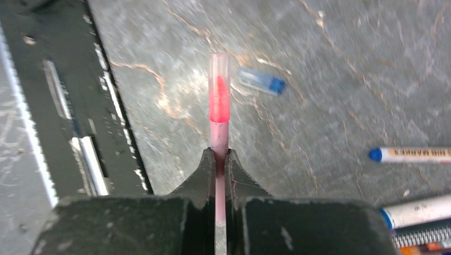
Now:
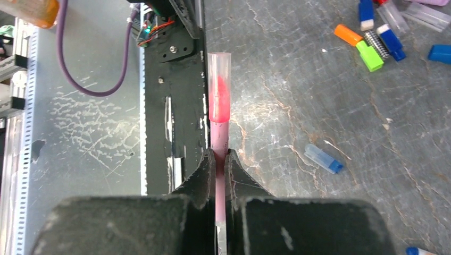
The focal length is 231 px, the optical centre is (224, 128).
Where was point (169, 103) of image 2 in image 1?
[52, 69]
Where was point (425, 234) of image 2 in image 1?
[379, 132]
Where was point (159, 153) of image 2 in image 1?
[57, 137]
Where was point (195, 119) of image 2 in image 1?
[94, 80]
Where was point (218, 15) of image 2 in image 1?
out of view
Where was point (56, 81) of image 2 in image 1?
out of view
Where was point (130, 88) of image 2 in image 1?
out of view
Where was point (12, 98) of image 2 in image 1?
out of view
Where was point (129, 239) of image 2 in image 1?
on the gripper
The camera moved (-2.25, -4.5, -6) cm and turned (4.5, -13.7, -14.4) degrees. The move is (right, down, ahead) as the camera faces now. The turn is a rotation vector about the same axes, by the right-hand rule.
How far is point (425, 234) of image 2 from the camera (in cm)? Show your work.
Same point in image 1: (379, 132)
Lens distortion: small
With the camera's turn undone = (379, 132) rotated by (-4.5, 13.7, 14.4) degrees = (468, 209)
Disparity in x = 468 - 425 = 43 px
Pixels from centre = 468 - 224 = 244 px
Depth = (focal length * move right - pixels from centre * move ahead) / disparity = (231 * (-2.25) - 244 * (-6)) / 43 = (-519.75 - (-1464)) / 43 = 944.25 / 43 = 22.0 cm
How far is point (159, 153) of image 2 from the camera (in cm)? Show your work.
Same point in image 1: (57, 137)
Lens distortion: small
With the camera's turn undone = (57, 137) rotated by (-4.5, 13.7, 14.4) degrees = (130, 123)
Disparity in y = 123 - 153 = -30 px
Pixels from centre = 123 - 128 = -5 px
Depth = (focal length * move down - pixels from centre * move ahead) / disparity = (231 * (-4.5) - (-5) * (-6)) / (-30) = (-1039.5 - 30) / (-30) = -1069.5 / (-30) = 35.6 cm
